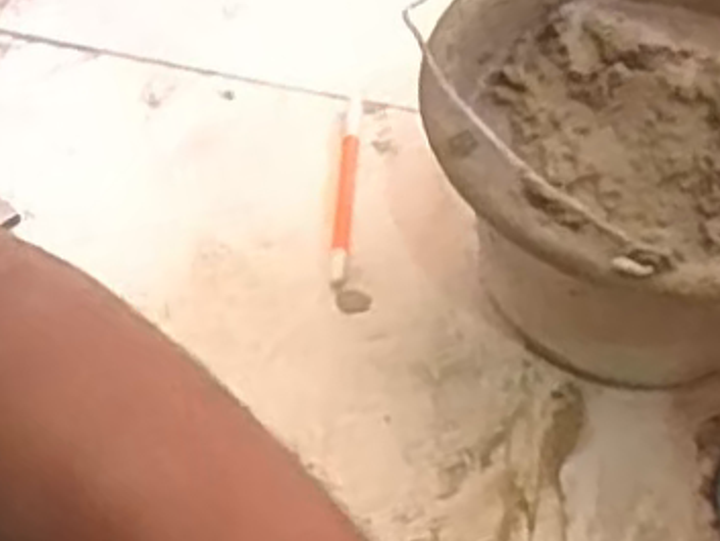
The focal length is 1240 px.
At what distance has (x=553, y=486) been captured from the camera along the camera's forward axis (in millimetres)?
663

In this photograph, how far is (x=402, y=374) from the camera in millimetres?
699

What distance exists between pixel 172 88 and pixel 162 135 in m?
0.041

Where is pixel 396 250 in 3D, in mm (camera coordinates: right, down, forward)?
(22, -13, 752)

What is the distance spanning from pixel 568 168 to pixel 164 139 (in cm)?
29.3

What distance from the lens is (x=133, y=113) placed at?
32.05 inches

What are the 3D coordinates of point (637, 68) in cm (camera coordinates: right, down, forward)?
(14.5, -10.6, 64.8)

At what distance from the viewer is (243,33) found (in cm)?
90.1

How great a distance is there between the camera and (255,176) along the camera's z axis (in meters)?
0.787

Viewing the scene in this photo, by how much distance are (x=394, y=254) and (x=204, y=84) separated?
0.187 metres

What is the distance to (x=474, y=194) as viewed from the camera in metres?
0.583

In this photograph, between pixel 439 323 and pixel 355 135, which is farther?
pixel 355 135

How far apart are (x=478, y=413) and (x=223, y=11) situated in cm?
38.1

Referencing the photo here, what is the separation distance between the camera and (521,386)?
0.702 metres

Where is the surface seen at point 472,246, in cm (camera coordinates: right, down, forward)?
(6.7, -1.5, 74.9)

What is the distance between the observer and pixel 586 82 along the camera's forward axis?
65.9cm

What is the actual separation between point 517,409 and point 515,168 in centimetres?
17.0

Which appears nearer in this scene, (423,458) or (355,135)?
(423,458)

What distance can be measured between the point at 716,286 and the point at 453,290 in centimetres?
21.0

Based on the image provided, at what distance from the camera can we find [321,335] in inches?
28.22
